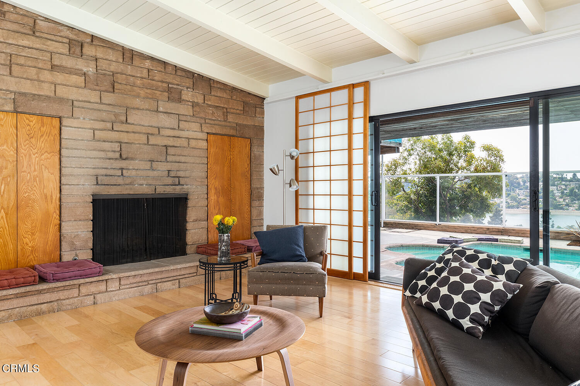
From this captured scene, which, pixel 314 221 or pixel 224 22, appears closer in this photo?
pixel 224 22

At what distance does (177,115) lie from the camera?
192 inches

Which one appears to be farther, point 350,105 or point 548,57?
point 350,105

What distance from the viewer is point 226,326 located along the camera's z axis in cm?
196

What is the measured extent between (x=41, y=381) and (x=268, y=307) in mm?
1399

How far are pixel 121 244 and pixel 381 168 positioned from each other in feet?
22.5

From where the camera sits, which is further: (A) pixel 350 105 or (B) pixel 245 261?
(A) pixel 350 105

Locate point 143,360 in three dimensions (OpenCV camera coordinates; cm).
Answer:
(-98, 112, 250)

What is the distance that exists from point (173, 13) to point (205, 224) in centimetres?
270

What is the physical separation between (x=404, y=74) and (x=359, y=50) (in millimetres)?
605

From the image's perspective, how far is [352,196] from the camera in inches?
190

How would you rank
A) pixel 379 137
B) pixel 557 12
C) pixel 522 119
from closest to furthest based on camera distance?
pixel 557 12
pixel 379 137
pixel 522 119

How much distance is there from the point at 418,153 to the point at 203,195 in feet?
19.9

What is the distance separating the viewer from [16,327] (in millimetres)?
3123

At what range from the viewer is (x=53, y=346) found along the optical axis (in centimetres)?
273

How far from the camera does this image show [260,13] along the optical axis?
364 centimetres

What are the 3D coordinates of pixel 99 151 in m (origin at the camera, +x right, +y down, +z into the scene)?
(-2.13, -0.47, 4.18)

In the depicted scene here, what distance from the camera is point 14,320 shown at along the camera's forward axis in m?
3.28

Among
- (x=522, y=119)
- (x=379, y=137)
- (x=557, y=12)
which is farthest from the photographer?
(x=522, y=119)

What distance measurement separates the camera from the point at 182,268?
448 cm

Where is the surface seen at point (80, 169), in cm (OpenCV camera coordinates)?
(-227, -26, 405)

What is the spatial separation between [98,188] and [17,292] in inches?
52.0

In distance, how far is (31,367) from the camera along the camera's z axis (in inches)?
94.6
